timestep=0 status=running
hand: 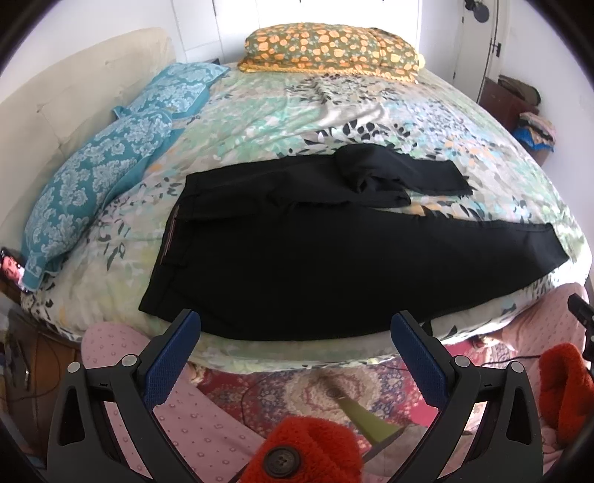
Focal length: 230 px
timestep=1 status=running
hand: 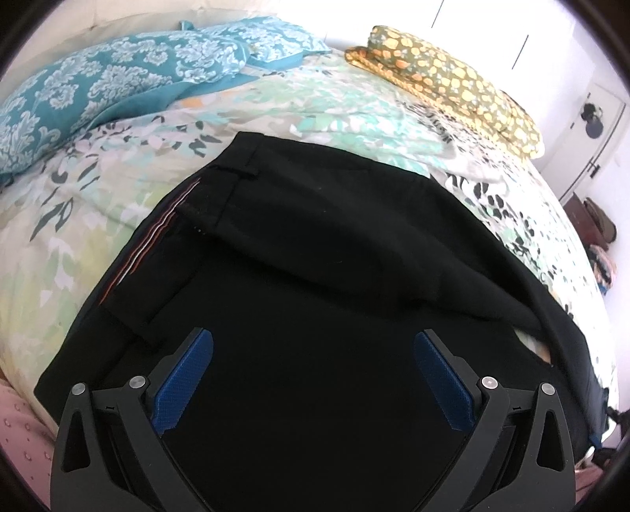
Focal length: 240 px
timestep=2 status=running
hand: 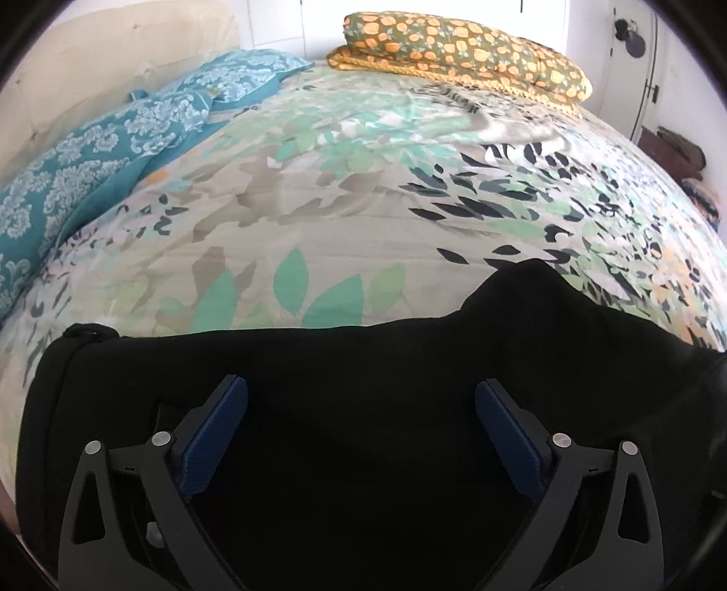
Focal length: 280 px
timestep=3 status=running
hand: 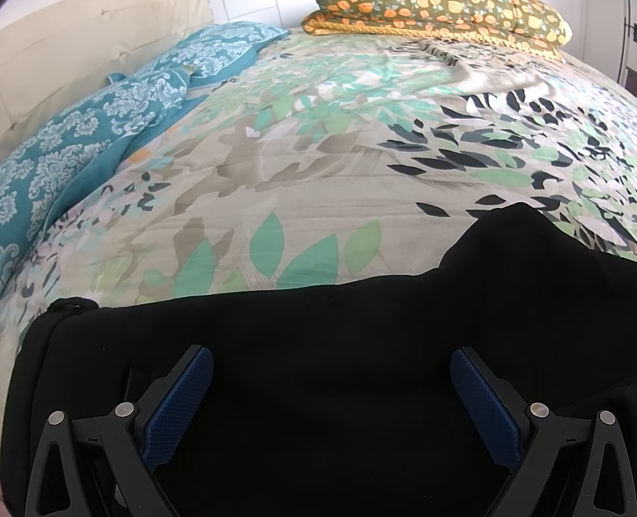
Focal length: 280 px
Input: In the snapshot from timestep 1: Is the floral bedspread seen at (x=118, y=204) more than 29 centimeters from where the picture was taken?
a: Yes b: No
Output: b
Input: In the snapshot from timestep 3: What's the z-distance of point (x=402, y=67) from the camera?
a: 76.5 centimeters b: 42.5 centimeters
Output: b
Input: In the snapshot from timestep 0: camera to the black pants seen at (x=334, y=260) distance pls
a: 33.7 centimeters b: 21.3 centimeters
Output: a
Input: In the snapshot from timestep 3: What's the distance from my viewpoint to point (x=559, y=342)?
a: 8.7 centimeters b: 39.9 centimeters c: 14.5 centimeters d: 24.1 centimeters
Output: a
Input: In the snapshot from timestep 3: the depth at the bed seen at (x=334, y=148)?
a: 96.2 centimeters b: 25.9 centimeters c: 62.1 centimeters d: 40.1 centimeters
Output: b
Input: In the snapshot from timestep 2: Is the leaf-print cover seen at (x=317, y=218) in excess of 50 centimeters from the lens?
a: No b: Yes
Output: a
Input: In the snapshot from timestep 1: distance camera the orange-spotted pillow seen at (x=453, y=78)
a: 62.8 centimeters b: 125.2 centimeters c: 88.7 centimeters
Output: a
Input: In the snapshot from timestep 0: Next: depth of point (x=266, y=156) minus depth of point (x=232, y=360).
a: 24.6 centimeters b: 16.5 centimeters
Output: a
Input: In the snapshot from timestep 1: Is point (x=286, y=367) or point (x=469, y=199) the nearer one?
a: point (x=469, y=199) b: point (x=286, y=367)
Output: b
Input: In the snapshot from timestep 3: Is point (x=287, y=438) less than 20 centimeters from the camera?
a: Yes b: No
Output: a
